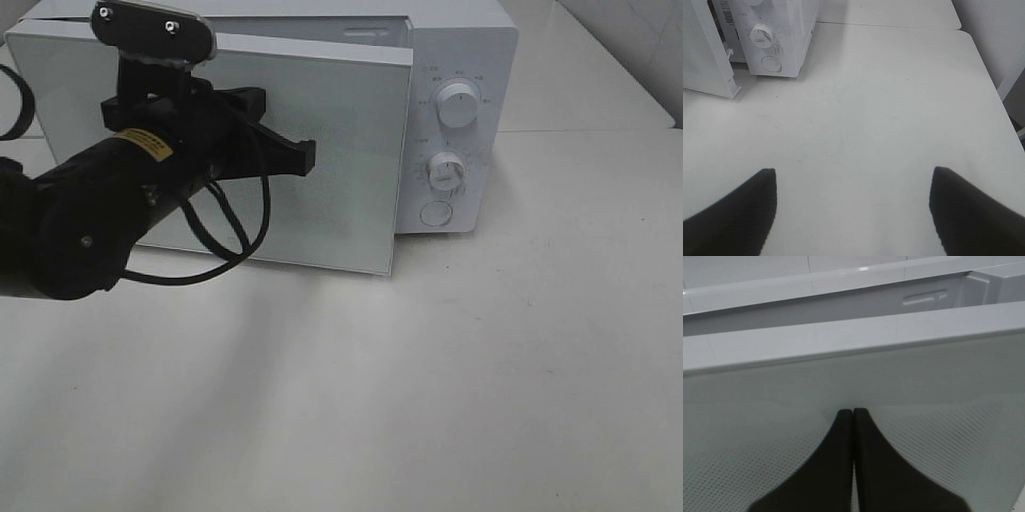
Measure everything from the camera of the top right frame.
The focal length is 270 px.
Distance from the claw tips to the microwave located at 790,32 is estimated at 390 millimeters.
